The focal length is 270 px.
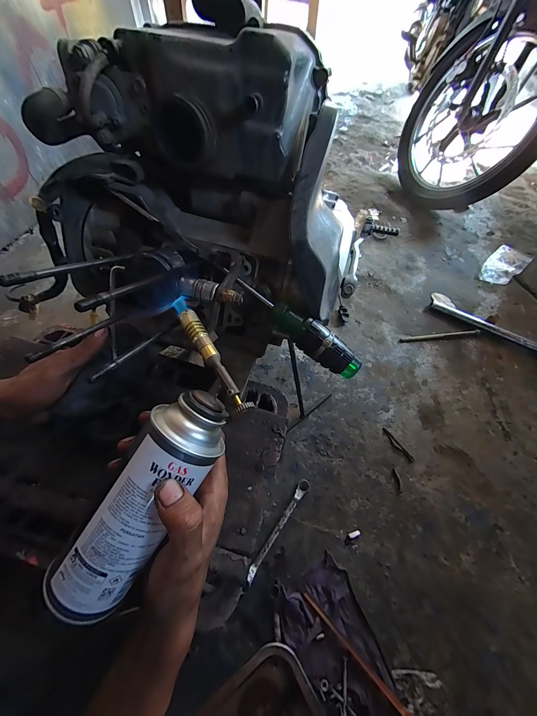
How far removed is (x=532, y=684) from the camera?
430 millimetres

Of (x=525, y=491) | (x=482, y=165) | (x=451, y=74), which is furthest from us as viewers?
(x=482, y=165)

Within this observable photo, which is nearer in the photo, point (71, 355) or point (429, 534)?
point (71, 355)

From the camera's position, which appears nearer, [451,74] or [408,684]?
[408,684]

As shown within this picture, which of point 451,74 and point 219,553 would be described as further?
point 451,74

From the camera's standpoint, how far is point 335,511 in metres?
0.563

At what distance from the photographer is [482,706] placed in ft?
1.345

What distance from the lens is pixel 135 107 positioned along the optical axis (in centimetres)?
26.5

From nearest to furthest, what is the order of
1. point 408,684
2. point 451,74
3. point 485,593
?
point 408,684 → point 485,593 → point 451,74

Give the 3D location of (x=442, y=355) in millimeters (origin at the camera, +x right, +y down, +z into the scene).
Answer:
(493, -7, 773)

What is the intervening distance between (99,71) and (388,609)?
0.806m

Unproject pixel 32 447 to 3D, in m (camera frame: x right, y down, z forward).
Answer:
(-0.265, 0.100, 0.306)

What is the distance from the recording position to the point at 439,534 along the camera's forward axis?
549mm

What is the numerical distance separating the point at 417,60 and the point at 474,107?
0.659m

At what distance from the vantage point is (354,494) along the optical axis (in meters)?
0.584

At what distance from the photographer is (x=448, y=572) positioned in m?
0.515

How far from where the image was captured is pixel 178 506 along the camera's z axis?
18.0 centimetres

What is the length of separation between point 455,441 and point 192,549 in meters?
0.693

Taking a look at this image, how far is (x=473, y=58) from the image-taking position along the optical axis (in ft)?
2.953

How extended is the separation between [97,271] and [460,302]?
99.3cm

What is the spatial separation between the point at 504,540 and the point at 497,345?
1.693ft

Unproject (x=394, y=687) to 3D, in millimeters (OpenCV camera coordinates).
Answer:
(191, 497, 411)

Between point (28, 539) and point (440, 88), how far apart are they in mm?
1660
